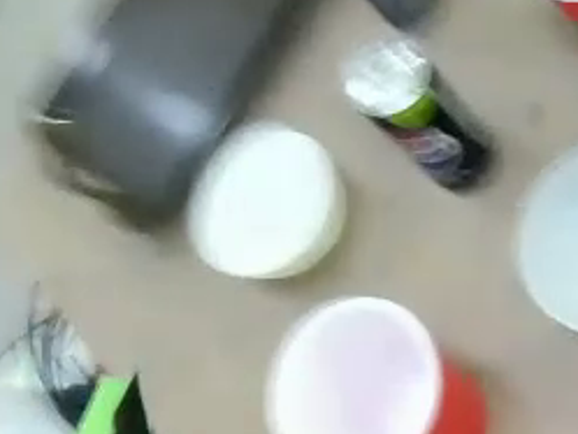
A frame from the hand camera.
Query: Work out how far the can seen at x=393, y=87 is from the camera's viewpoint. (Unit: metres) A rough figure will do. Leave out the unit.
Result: 0.49
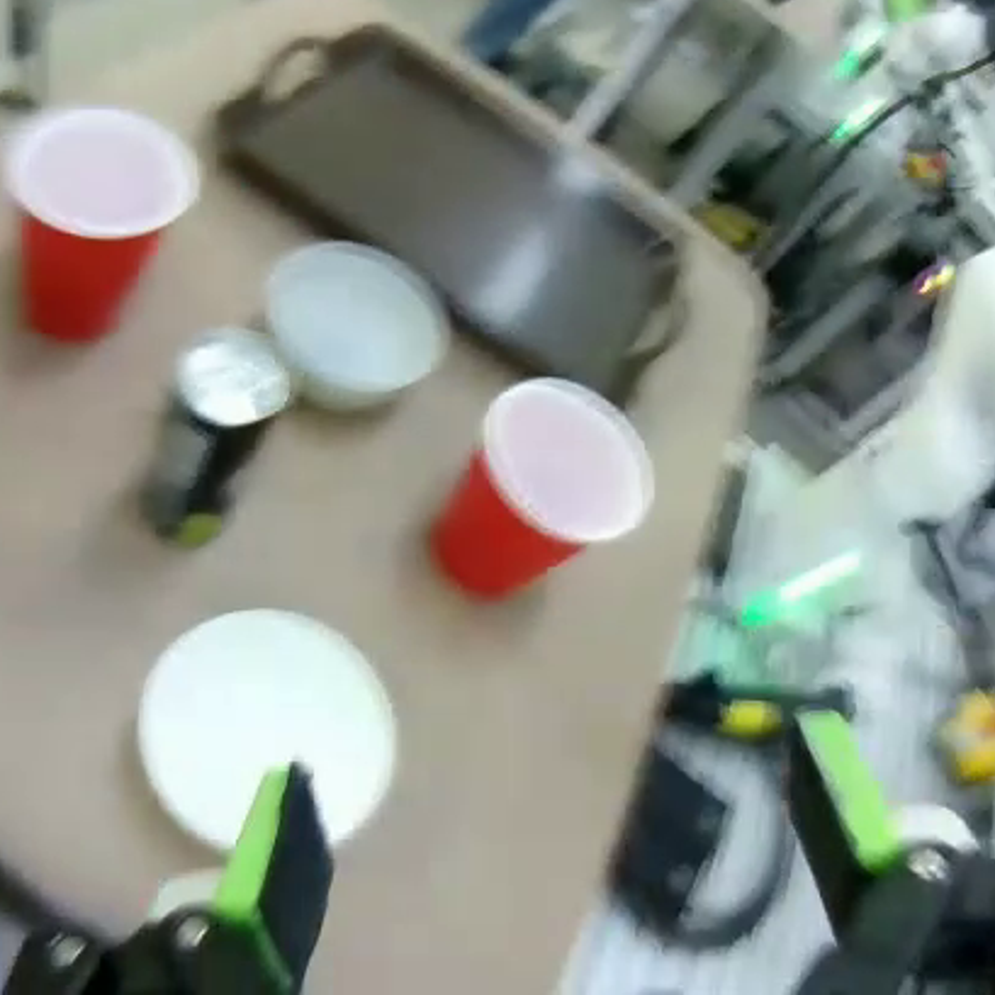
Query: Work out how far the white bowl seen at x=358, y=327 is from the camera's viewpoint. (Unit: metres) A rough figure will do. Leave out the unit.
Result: 0.57
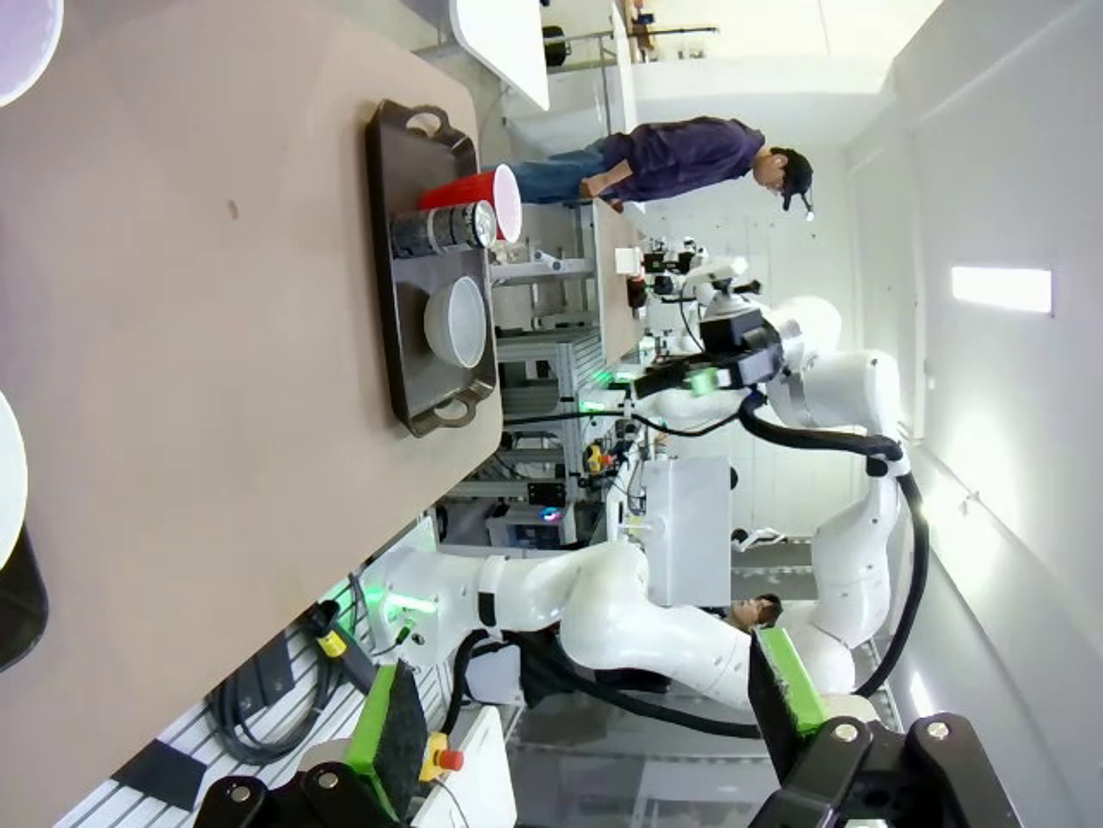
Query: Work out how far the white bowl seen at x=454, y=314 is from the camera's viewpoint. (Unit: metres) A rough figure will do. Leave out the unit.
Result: 0.80
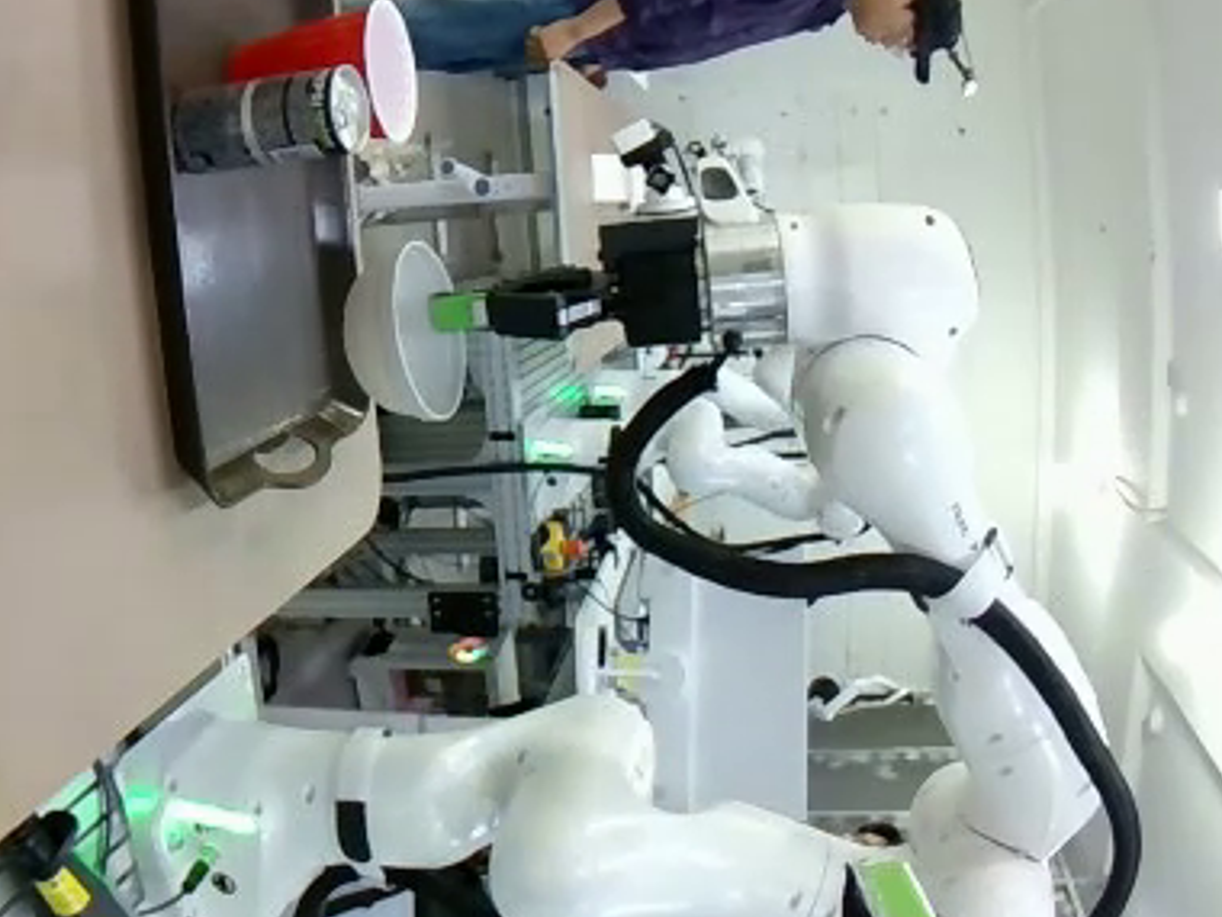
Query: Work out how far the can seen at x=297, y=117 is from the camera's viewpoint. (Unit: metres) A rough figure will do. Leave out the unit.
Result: 0.63
